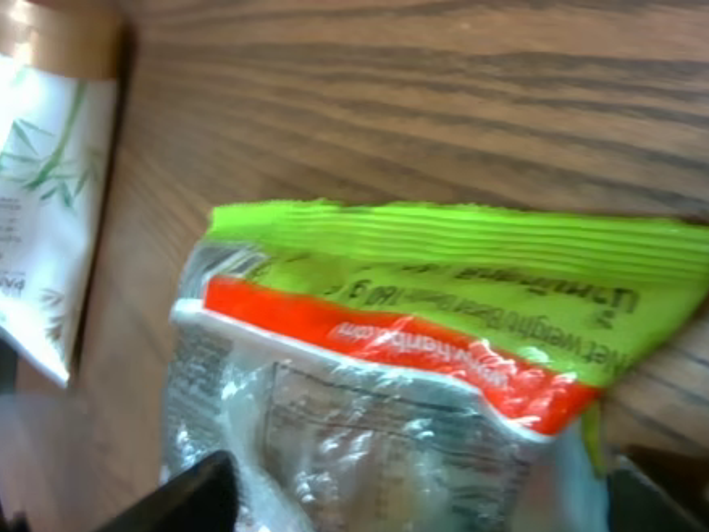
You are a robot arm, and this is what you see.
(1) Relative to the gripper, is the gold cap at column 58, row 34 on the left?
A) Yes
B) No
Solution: A) Yes
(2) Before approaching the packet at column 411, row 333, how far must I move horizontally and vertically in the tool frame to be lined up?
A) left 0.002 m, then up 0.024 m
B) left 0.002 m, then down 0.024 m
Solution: A) left 0.002 m, then up 0.024 m
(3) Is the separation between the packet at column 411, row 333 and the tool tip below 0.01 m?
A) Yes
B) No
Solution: B) No
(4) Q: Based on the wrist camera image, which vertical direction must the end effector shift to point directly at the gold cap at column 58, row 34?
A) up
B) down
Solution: A) up
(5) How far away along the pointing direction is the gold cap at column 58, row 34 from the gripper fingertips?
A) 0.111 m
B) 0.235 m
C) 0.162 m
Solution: C) 0.162 m
